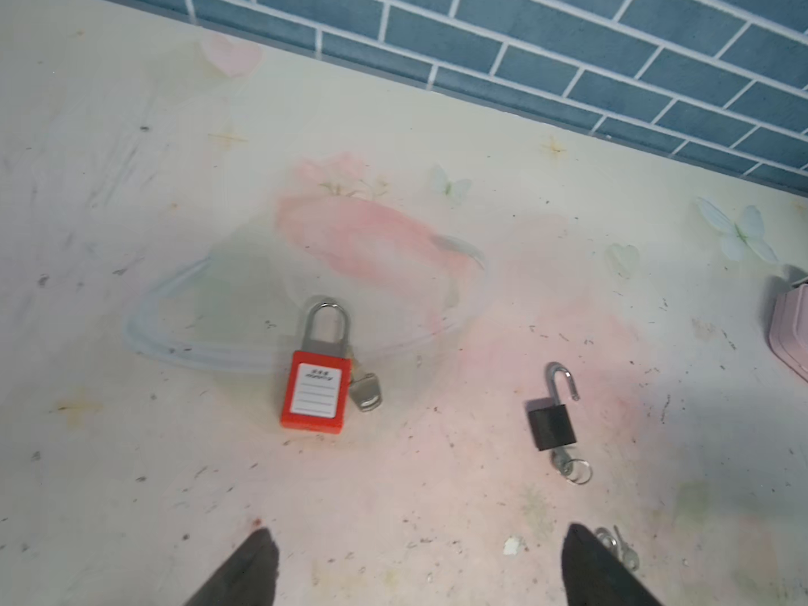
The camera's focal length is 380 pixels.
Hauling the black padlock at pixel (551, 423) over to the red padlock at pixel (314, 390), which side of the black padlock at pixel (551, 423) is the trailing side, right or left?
Right.
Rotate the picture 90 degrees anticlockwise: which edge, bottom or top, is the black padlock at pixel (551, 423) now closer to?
Top.
